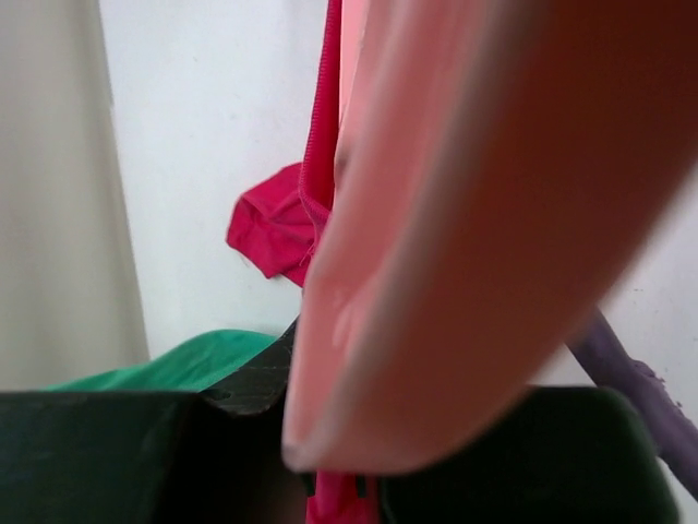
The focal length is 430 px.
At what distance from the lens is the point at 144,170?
1.711 feet

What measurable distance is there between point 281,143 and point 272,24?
4.05 inches

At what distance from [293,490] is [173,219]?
0.494m

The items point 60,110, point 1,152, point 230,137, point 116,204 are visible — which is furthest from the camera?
point 116,204

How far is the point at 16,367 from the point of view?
495 mm

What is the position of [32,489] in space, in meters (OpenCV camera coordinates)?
(-0.022, 0.015, 0.029)

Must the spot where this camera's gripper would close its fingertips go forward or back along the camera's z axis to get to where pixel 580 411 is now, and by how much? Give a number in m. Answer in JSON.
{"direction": "back", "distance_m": 0.117}

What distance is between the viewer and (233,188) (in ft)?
1.450

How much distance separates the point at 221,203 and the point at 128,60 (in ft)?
0.719

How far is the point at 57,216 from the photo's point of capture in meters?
0.520

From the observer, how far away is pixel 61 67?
51.4cm

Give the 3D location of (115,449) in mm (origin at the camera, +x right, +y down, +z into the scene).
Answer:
(-17, 13, 31)

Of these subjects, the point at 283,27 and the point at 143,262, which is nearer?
the point at 283,27

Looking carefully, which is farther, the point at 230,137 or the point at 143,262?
the point at 143,262

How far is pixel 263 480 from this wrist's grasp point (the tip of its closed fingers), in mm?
95

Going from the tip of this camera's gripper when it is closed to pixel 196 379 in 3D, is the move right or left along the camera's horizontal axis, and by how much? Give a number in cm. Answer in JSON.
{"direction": "left", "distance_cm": 13.3}

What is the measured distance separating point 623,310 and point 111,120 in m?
0.591

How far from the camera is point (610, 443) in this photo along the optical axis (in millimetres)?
31

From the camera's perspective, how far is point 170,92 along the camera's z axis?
18.41 inches

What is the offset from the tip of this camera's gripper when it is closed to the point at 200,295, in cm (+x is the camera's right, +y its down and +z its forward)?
(-17.5, 1.6, 35.8)

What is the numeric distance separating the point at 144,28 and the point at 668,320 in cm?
56.1

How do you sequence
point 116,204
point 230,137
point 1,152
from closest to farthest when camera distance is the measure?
point 230,137 → point 1,152 → point 116,204

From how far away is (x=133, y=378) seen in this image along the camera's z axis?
1.143 ft

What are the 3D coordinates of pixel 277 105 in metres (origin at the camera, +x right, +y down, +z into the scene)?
(-0.068, -0.149, 0.390)

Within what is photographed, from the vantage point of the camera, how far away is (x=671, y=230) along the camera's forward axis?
24.8 centimetres

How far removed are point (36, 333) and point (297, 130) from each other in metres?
0.408

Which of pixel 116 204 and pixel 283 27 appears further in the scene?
pixel 116 204
